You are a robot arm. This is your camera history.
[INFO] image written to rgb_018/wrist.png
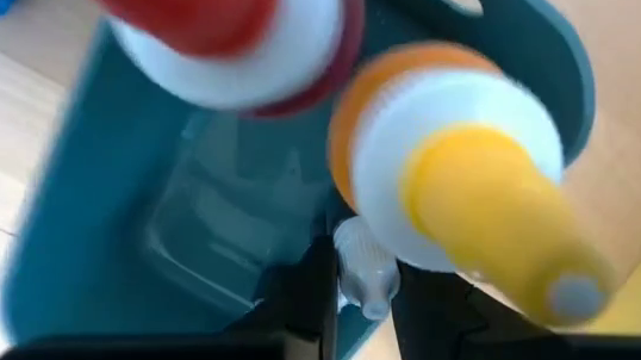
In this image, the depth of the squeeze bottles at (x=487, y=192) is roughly 36 mm.
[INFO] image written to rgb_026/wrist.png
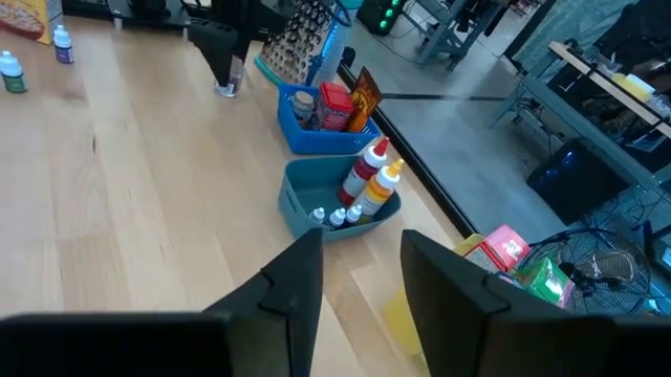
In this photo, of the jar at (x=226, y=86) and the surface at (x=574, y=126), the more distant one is the surface at (x=574, y=126).
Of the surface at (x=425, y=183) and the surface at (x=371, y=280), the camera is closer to the surface at (x=371, y=280).
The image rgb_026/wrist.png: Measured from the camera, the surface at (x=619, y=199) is 2444 mm away.
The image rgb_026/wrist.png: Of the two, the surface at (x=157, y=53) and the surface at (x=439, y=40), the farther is the surface at (x=439, y=40).
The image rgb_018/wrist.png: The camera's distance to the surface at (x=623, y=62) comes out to 131 mm.
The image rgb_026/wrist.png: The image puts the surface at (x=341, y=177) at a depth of 508 mm.
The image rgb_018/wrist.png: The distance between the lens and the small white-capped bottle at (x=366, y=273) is 92 mm.
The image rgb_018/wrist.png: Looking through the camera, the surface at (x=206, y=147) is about 150 mm away.
